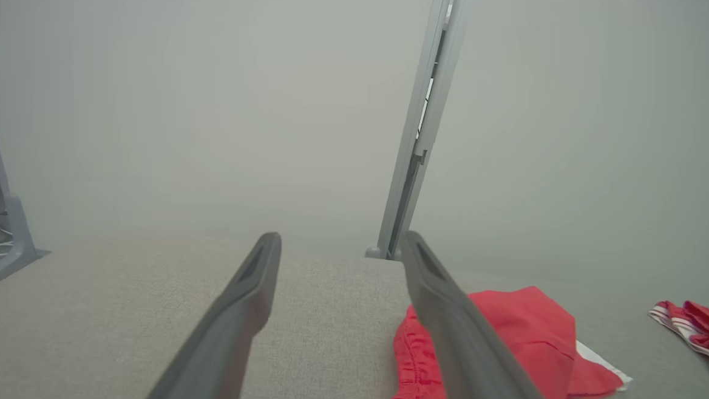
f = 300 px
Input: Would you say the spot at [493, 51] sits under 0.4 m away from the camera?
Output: no
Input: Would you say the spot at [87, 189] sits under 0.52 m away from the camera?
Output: no
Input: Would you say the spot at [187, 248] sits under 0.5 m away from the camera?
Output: yes
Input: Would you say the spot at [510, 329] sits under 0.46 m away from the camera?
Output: yes
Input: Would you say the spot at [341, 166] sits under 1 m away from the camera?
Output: yes
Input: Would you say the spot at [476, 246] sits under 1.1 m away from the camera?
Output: yes
